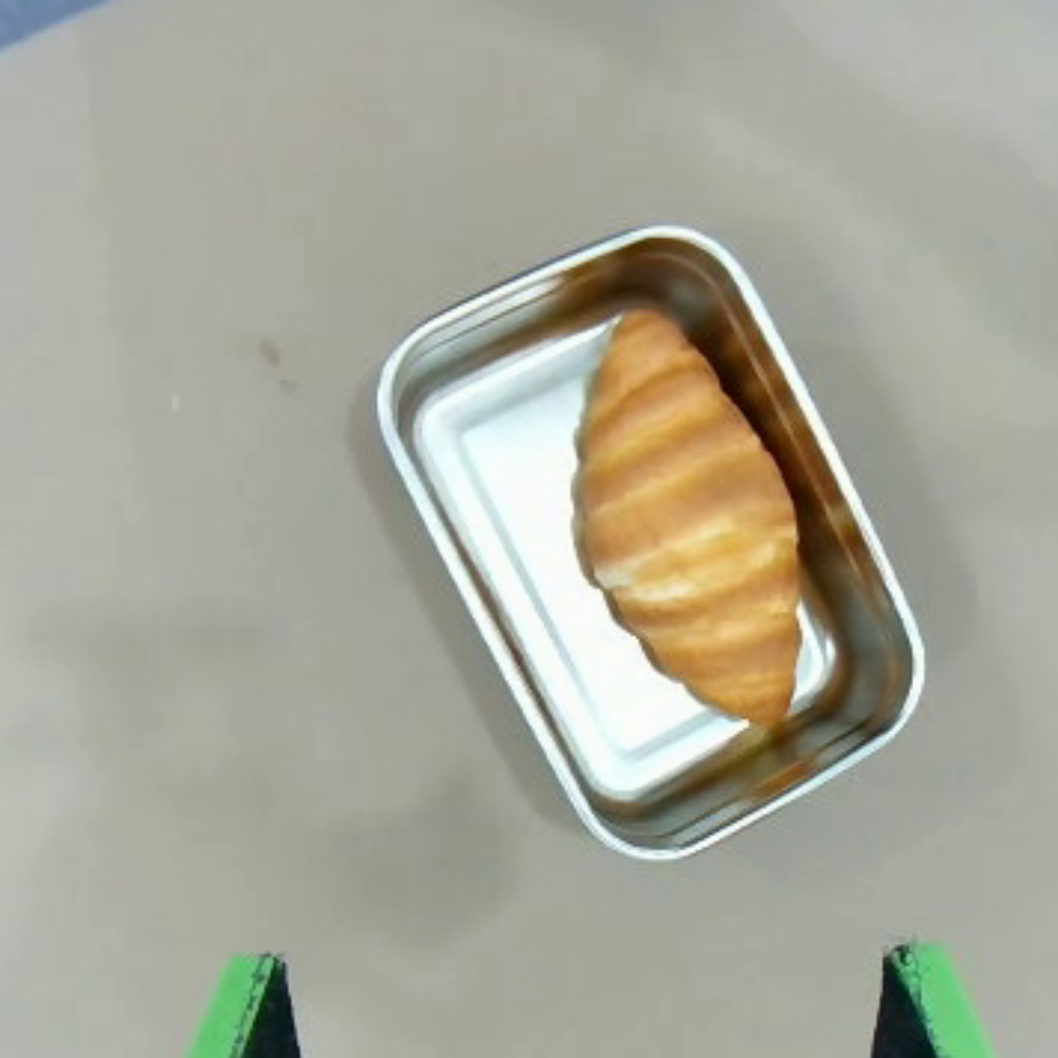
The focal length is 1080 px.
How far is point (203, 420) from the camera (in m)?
0.356
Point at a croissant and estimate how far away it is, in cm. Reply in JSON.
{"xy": [687, 518], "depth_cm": 33.9}
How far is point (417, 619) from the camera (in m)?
0.371
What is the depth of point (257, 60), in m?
0.349
